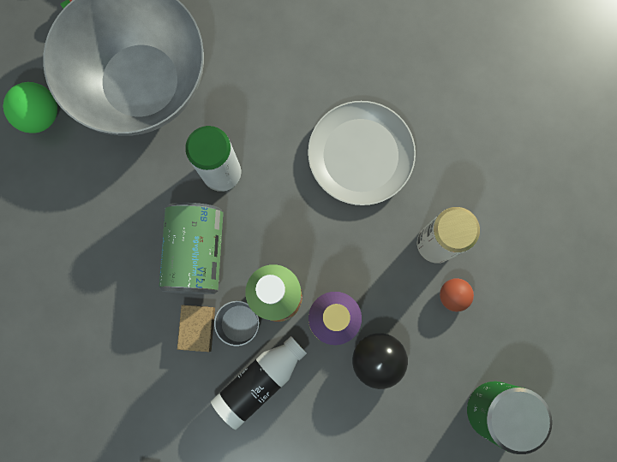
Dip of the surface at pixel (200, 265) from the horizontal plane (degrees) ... 30°
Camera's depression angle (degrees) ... 82°
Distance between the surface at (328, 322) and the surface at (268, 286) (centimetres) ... 8.7 centimeters
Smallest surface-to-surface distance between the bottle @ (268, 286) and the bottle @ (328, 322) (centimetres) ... 1.4 centimeters
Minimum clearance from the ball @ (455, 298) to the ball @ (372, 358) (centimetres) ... 7.6 centimeters
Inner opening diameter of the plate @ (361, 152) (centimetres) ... 13.9 centimeters
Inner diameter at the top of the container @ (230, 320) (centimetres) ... 5.3 centimeters
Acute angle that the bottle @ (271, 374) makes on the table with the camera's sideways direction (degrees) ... 43°
